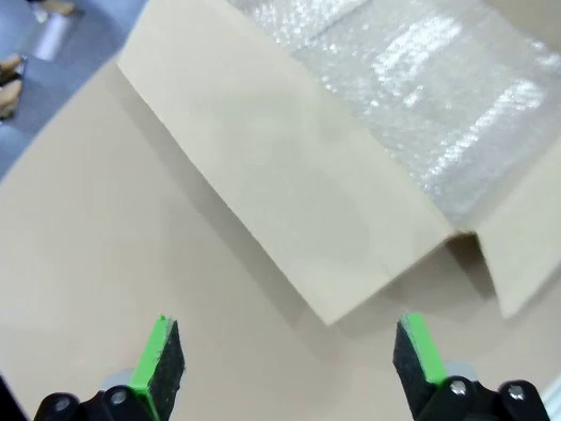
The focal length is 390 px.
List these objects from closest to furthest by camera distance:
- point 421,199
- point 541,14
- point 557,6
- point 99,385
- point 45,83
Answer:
point 421,199, point 557,6, point 541,14, point 99,385, point 45,83

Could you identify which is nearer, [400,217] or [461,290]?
[400,217]

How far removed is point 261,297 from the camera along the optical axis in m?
0.347

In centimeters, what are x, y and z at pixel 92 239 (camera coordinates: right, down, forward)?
(-20.0, 3.0, 37.8)

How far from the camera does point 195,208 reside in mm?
366

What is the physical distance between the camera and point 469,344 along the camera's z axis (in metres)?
0.317

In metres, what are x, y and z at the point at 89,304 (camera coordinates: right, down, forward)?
(-0.204, 0.099, 0.370)

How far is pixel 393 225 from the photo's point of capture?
0.829ft

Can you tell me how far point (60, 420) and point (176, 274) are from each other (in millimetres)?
285

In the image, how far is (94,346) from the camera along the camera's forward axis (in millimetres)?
362

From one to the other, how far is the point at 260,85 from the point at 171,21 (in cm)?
11.8

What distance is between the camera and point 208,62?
30.0 cm

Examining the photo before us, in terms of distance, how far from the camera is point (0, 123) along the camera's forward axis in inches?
59.81

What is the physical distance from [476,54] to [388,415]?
36.4cm

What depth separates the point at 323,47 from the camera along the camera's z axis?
1.174ft

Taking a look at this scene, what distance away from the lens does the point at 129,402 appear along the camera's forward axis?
9.0 cm

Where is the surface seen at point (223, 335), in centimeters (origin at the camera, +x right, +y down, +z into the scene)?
(-5.3, 11.7, 34.7)

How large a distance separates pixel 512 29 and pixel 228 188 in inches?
13.60

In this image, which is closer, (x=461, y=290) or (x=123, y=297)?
(x=461, y=290)

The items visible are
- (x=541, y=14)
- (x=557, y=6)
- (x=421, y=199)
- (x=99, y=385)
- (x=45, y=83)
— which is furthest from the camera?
(x=45, y=83)

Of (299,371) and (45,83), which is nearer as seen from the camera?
(299,371)

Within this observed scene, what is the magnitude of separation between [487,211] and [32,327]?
47.4 cm

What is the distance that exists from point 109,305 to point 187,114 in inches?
8.27
